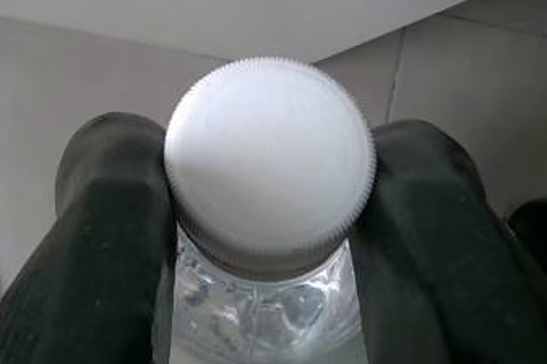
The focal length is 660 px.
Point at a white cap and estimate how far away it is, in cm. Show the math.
Pixel: (270, 163)
Edges: (172, 192), (370, 142)
Apparent span = sqrt((370 - 172)^2 + (192 - 142)^2) = 204 px
Actual span ≈ 2.6 cm
Distance from the camera = focal length * actual span / apparent span = 660 * 2.6 / 204 = 8.4 cm
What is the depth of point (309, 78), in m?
0.085
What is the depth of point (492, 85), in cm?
64.8
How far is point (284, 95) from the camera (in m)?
0.084
